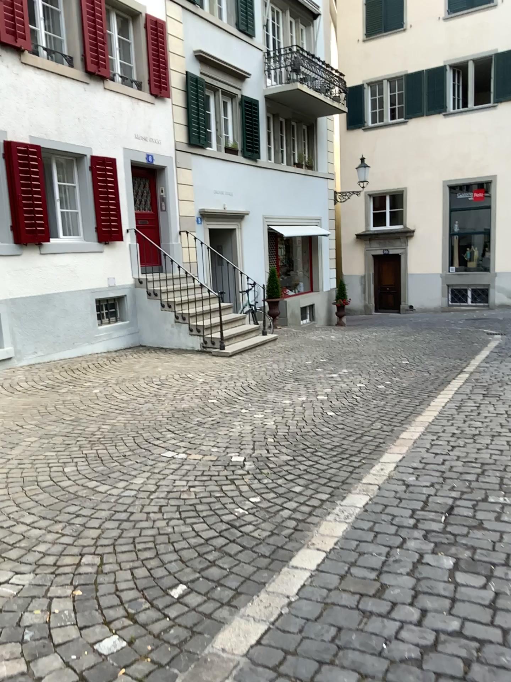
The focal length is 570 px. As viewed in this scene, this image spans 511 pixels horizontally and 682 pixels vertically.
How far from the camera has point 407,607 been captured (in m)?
2.26

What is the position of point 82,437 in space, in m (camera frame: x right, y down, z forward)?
(-1.43, 0.80, 4.64)

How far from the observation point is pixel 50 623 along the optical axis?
86.6 inches

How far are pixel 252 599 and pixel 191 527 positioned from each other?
0.78 meters

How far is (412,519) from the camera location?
307 cm

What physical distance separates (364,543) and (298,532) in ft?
1.17

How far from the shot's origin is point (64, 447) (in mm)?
4375

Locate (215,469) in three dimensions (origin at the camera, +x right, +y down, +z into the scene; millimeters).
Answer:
(-287, 910, 3967)

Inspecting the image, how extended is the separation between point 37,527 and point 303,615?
158 centimetres

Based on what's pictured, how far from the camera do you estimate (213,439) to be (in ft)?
15.2

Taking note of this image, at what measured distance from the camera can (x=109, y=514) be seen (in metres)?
3.22

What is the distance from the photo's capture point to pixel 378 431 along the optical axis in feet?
15.5

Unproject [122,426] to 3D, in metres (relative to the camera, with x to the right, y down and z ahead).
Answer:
(-1.18, 0.76, 4.96)

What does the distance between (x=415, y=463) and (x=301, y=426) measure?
4.07 ft

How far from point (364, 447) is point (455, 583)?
6.36 ft

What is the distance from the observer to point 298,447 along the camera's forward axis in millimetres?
4395

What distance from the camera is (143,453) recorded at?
429cm
